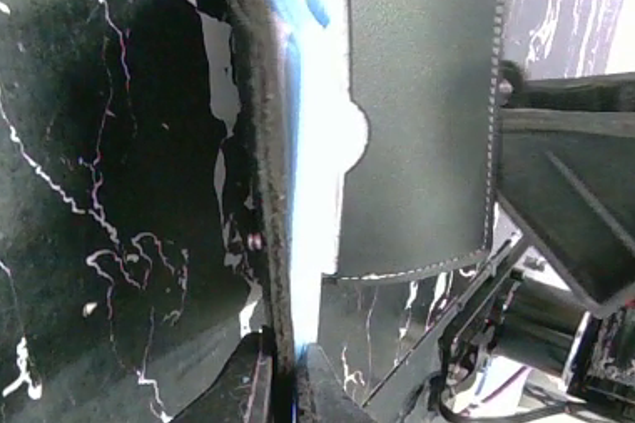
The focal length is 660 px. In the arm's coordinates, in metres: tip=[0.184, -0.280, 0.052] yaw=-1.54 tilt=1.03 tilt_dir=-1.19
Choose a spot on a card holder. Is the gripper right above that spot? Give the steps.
Card holder: pixel (410, 156)
Spot straight below the gripper: (161, 301)
Error right in the picture ≈ 0.076 m
Error up in the picture ≈ 0.020 m
Picture right, in the arm's axes = (cos(yaw), sin(yaw)) = (cos(-1.54), sin(-1.54)) = (0.031, -1.000)
Picture up, in the arm's axes = (-sin(yaw), cos(yaw)) = (1.000, 0.031)
Move = error right × picture right + error up × picture up = 0.076 × (0.031, -1.000) + 0.020 × (1.000, 0.031) = (0.022, -0.075) m
Target = tip + move = (0.184, -0.280) + (0.022, -0.075) = (0.206, -0.355) m
Length of the move = √(0.022² + (-0.075)²) = 0.078 m
Lined up (within 0.02 m)? 0.078 ≥ 0.02, so no
